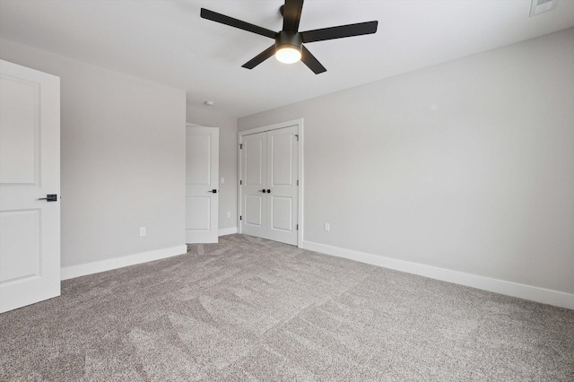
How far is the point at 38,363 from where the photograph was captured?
1.51 meters

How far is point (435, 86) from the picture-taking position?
2.93m

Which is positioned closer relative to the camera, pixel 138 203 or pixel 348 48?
pixel 348 48

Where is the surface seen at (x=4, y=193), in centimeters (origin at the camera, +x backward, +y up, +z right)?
(-211, -2, -236)

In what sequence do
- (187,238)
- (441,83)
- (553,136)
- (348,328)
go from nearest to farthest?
(348,328) → (553,136) → (441,83) → (187,238)

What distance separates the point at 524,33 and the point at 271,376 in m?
3.47

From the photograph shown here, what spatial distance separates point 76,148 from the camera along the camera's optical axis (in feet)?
9.44

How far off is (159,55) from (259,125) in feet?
7.75

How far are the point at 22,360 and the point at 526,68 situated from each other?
180 inches

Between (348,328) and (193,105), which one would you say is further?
(193,105)

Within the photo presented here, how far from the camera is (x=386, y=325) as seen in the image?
1.98m

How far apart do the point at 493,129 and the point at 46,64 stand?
4719mm

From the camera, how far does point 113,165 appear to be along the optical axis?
10.4 ft

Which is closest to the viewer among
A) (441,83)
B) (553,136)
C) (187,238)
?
(553,136)

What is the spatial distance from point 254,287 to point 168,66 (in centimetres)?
271

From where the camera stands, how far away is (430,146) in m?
2.98

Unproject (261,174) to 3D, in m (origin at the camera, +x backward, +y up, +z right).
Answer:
(-4.91, 0.32, -0.50)

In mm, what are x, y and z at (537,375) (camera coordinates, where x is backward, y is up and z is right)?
(-1482, -1079, 1467)

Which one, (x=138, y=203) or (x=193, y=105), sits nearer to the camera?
(x=138, y=203)

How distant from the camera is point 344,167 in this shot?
3727 millimetres

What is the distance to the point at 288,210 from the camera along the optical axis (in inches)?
176

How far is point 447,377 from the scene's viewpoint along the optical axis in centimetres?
145

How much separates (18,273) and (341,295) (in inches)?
114
